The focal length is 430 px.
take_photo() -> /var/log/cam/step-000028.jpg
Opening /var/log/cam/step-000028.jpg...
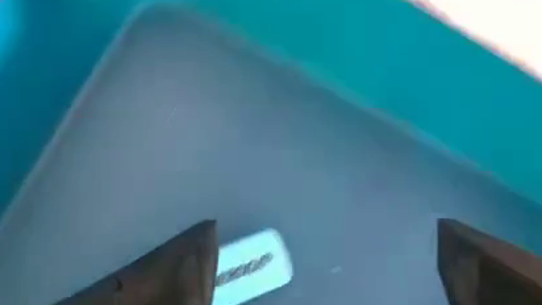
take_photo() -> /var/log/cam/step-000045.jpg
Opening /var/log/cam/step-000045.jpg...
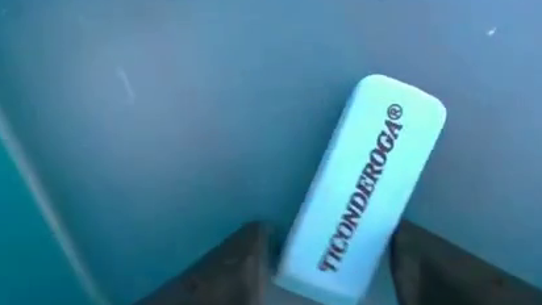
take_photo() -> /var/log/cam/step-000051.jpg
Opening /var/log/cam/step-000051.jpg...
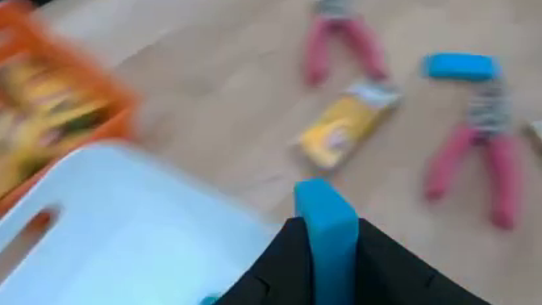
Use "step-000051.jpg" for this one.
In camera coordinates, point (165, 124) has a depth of 13.2 in.
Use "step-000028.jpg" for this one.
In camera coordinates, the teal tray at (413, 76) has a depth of 6.8 in.
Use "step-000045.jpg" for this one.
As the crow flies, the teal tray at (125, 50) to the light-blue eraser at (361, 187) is 2.7 in.
